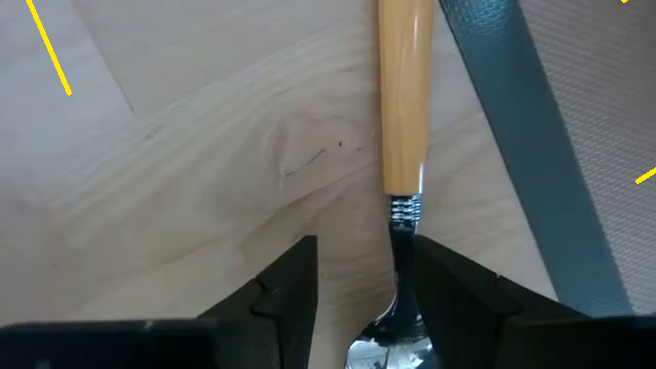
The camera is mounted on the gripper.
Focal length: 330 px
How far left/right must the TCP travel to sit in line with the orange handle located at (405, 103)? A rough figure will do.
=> Estimate: 1 centimetre right.
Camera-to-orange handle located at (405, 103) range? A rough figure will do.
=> Looks like 9 centimetres.
